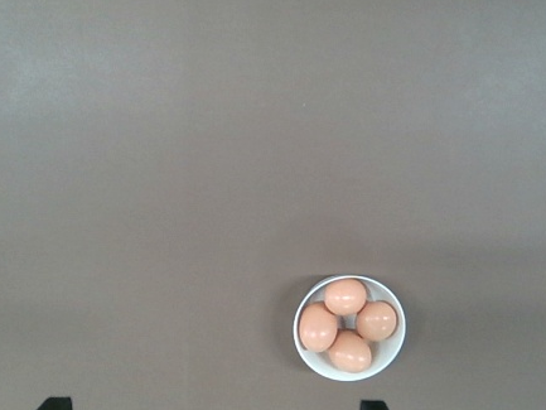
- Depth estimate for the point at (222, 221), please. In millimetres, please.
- 544 millimetres
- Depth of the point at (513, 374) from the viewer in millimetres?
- 577 millimetres
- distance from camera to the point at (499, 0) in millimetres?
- 523 millimetres
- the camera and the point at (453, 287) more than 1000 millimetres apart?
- no
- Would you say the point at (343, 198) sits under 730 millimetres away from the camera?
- yes
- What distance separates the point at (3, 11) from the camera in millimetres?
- 509 millimetres
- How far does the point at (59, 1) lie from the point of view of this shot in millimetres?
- 509 millimetres
